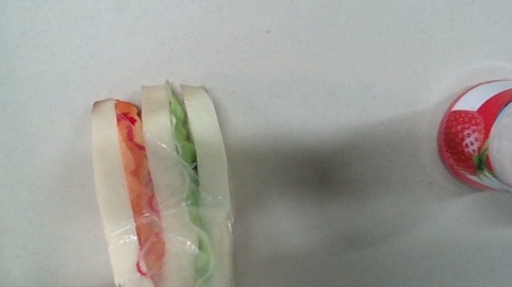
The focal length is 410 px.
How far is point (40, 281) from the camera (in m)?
0.197
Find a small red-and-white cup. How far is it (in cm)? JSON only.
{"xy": [493, 138], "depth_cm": 15.6}
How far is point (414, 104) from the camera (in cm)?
18.5
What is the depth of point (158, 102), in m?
0.162
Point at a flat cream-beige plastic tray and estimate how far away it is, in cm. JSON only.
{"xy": [344, 26], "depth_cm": 17.9}
